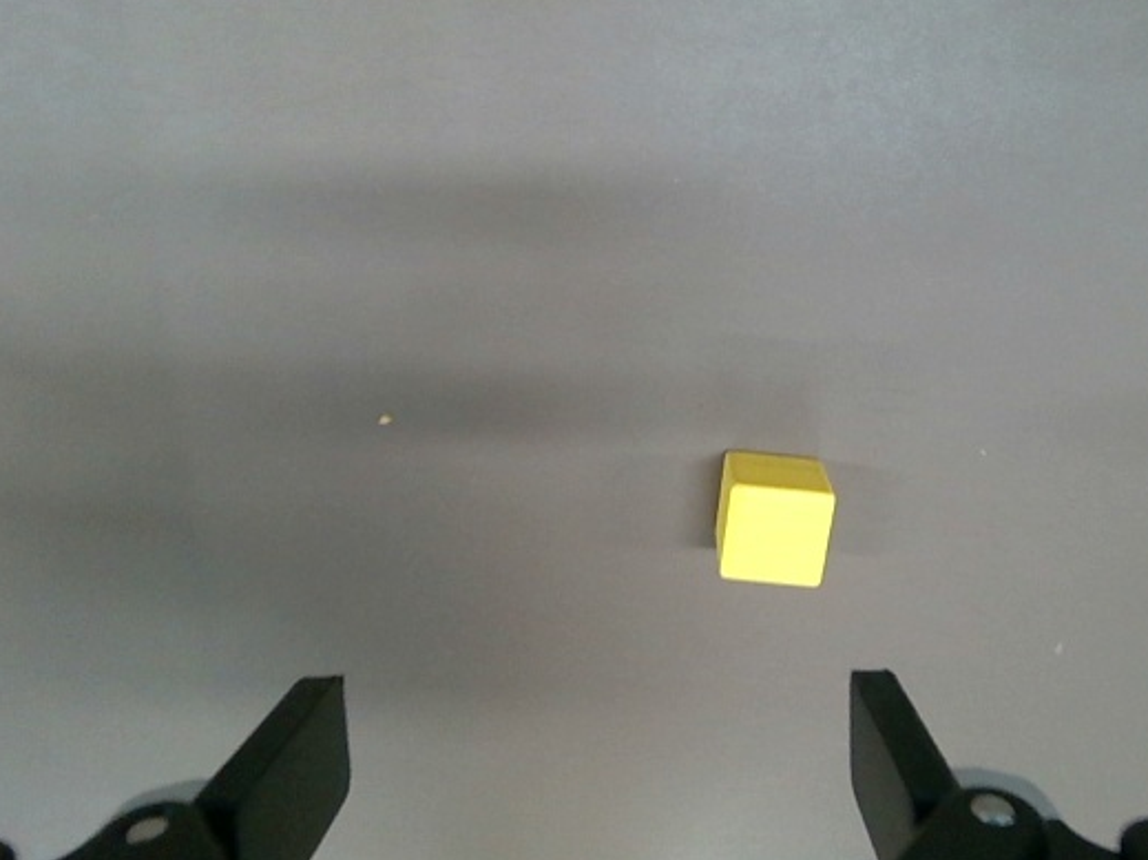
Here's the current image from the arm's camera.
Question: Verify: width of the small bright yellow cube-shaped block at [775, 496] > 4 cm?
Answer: Yes.

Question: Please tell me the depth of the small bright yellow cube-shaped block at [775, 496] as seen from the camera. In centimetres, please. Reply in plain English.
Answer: I'd estimate 40.8 cm.

